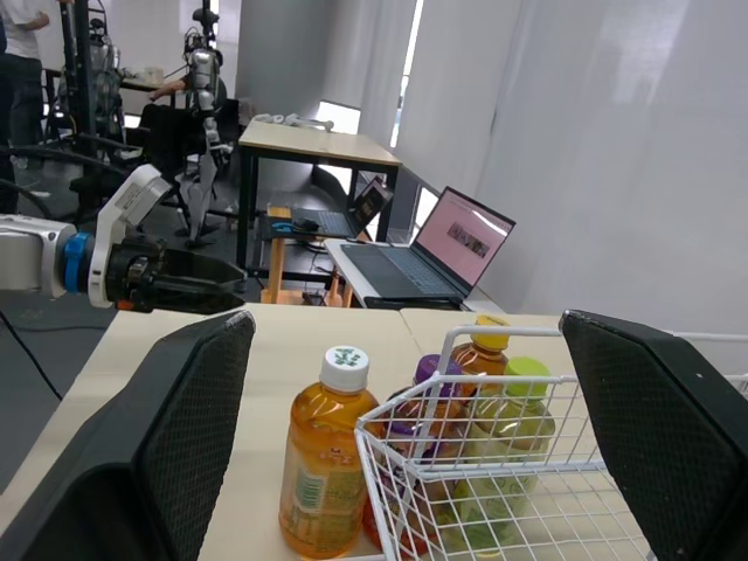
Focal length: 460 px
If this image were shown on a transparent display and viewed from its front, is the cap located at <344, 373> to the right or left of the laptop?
left

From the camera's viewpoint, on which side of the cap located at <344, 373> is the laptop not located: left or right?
left

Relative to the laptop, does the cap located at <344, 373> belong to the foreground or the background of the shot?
the foreground

